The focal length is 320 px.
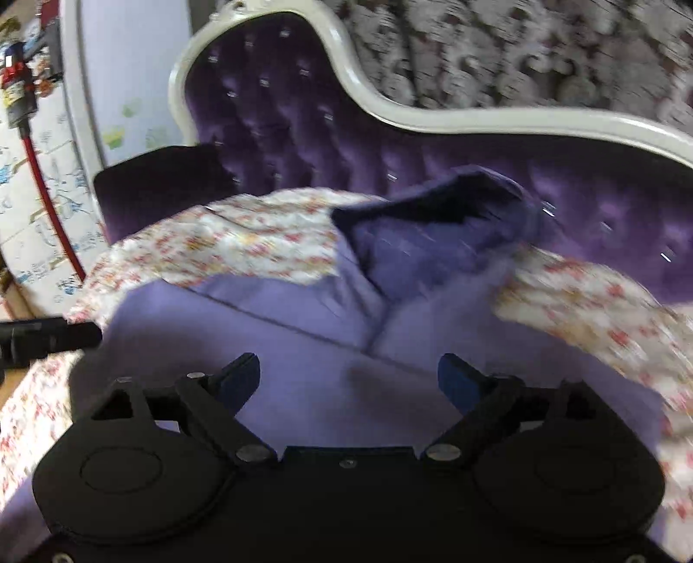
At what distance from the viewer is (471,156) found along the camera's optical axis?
0.437 m

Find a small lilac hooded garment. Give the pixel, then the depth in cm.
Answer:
[303, 329], 26.3 cm

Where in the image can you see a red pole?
(47, 203)

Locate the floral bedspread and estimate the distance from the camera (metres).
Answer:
(260, 243), 0.461 metres

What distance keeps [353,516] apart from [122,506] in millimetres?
39

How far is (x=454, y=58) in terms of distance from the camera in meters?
0.405

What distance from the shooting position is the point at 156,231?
0.565 metres

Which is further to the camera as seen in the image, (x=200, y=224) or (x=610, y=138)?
(x=200, y=224)

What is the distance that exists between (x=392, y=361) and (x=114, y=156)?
3.176ft

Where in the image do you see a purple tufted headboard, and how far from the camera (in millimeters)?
(303,112), 622 millimeters

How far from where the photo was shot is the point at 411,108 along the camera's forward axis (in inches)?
20.44

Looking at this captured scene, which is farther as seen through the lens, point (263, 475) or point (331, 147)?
point (331, 147)

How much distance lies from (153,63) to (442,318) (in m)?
1.011

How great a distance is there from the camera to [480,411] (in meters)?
0.071

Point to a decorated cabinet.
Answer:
(38, 243)

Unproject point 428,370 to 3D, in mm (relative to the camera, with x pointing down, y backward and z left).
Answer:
(62, -222, -55)

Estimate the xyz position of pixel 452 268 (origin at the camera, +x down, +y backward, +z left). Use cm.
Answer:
(-1.5, -30.8, -10.0)

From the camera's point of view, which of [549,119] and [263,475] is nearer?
[263,475]

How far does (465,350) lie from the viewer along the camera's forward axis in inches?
8.89

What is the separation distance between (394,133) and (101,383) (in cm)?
57.0

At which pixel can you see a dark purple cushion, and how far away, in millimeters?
[160,191], 636 millimeters

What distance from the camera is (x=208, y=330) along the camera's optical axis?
250 millimetres

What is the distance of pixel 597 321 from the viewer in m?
0.256
